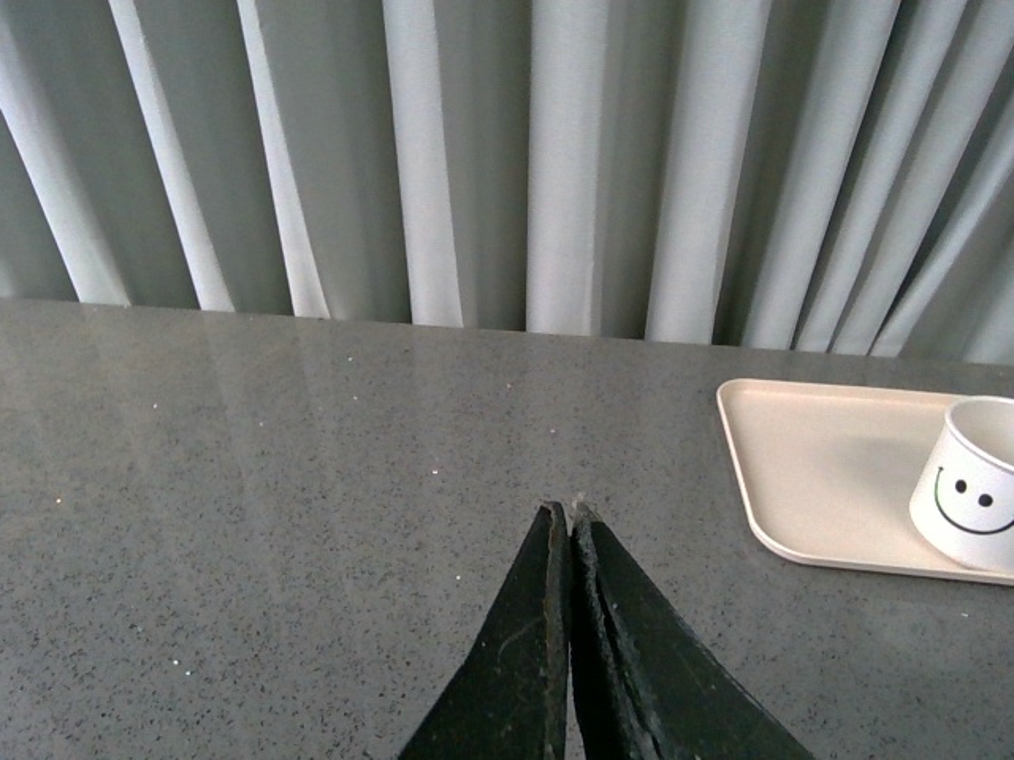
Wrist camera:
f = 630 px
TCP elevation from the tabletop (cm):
24
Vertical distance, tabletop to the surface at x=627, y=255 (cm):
9
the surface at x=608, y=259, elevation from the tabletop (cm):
9
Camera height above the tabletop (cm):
31
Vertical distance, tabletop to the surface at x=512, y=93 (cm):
24
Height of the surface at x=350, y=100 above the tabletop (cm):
23
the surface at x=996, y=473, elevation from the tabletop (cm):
7
